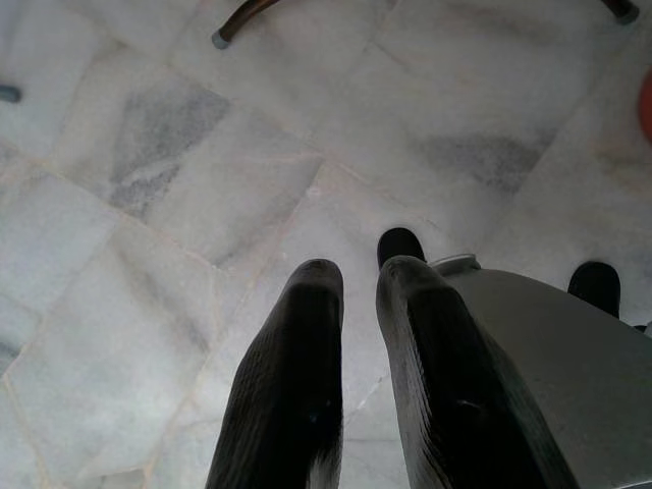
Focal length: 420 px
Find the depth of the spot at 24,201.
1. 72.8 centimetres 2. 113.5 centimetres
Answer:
1
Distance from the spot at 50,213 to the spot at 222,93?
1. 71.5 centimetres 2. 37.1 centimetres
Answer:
2
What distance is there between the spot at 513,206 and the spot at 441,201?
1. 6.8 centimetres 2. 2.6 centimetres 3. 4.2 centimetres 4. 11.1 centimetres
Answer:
4
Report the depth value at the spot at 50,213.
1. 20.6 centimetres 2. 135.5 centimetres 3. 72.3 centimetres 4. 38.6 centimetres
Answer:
3
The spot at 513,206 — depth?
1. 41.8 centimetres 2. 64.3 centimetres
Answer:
2
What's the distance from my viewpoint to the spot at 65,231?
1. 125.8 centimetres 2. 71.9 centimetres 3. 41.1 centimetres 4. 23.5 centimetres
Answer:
2
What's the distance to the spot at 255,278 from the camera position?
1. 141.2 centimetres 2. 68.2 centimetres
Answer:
2
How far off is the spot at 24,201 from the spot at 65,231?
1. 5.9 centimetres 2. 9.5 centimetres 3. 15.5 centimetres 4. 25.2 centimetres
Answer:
2
